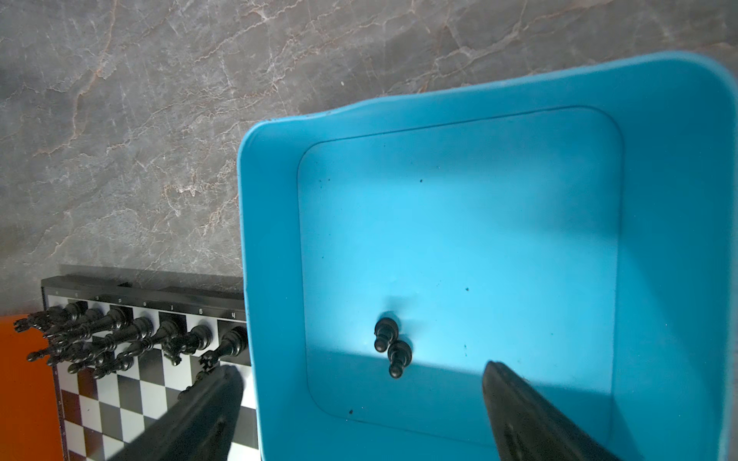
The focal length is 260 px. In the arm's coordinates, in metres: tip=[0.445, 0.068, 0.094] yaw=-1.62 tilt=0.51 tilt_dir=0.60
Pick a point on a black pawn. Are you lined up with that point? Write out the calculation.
Black pawn: pixel (385, 329)
Where the gripper would land: (397, 303)
Error right in the picture ≈ -0.006 m
Error up in the picture ≈ -0.013 m
Picture right, in the arm's axes = (cos(yaw), sin(yaw)) = (cos(-1.62), sin(-1.62)) = (-0.049, -0.999)
Picture up, in the arm's axes = (-sin(yaw), cos(yaw)) = (0.999, -0.049)
Move = error right × picture right + error up × picture up = -0.006 × (-0.049, -0.999) + (-0.013) × (0.999, -0.049) = (-0.013, 0.007) m
New position = tip + move = (0.445, 0.068) + (-0.013, 0.007) = (0.432, 0.075) m
Length of the move = √((-0.013)² + 0.007²) = 0.015 m
Lined up (within 0.02 m)? 0.015 < 0.02, so yes
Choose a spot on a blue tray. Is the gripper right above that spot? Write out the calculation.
Blue tray: pixel (519, 213)
Where the gripper would land: (397, 303)
Error right in the picture ≈ 0.067 m
Error up in the picture ≈ 0.055 m
Picture right, in the arm's axes = (cos(yaw), sin(yaw)) = (cos(-1.62), sin(-1.62)) = (-0.049, -0.999)
Picture up, in the arm's axes = (-sin(yaw), cos(yaw)) = (0.999, -0.049)
Move = error right × picture right + error up × picture up = 0.067 × (-0.049, -0.999) + 0.055 × (0.999, -0.049) = (0.052, -0.070) m
New position = tip + move = (0.445, 0.068) + (0.052, -0.070) = (0.497, -0.002) m
Length of the move = √(0.052² + (-0.070)²) = 0.087 m
Lined up (within 0.02 m)? 0.087 ≥ 0.02, so no
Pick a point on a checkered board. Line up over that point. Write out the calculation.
Checkered board: pixel (108, 408)
Where the gripper would land: (397, 303)
Error right in the picture ≈ -0.279 m
Error up in the picture ≈ -0.121 m
Picture right, in the arm's axes = (cos(yaw), sin(yaw)) = (cos(-1.62), sin(-1.62)) = (-0.049, -0.999)
Picture up, in the arm's axes = (-sin(yaw), cos(yaw)) = (0.999, -0.049)
Move = error right × picture right + error up × picture up = -0.279 × (-0.049, -0.999) + (-0.121) × (0.999, -0.049) = (-0.107, 0.285) m
New position = tip + move = (0.445, 0.068) + (-0.107, 0.285) = (0.338, 0.353) m
Length of the move = √((-0.107)² + 0.285²) = 0.304 m
Lined up to begin with (within 0.02 m)? 0.304 ≥ 0.02, so no
